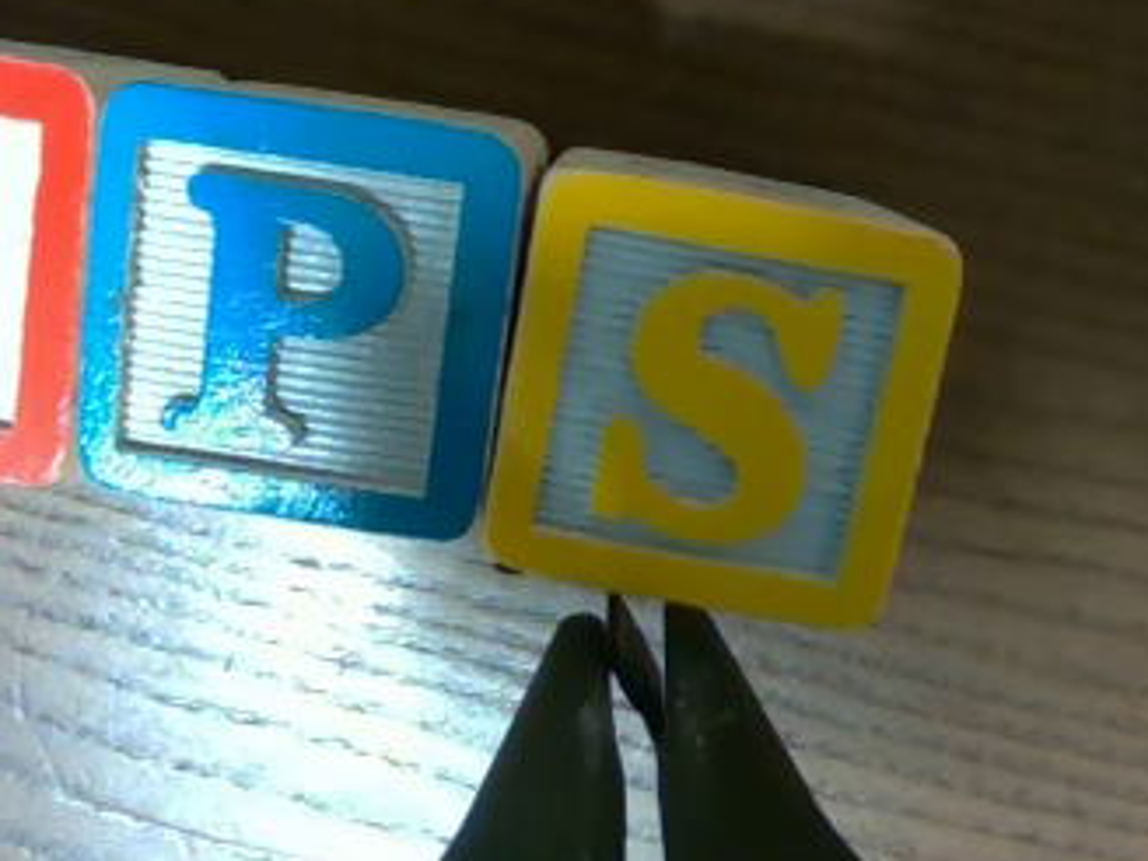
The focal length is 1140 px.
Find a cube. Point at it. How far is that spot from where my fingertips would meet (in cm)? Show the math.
Where the fingertips would meet: pixel (598, 713), depth ≈ 9.5 cm
Cube: pixel (740, 299), depth ≈ 7.8 cm
Ahead = object depth - fingertip depth = 7.8 - 9.5 = -1.7 cm
Right of the fingertips ≈ 1.0 cm
Down from the fingertips ≈ -3.5 cm
Straight-line distance = √(ahead² + right² + down²) = √((-1.7)² + 1.0² + (-3.5)²) = 4.0 cm
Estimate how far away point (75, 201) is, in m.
0.078
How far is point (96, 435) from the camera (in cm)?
8.1
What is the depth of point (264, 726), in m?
0.118
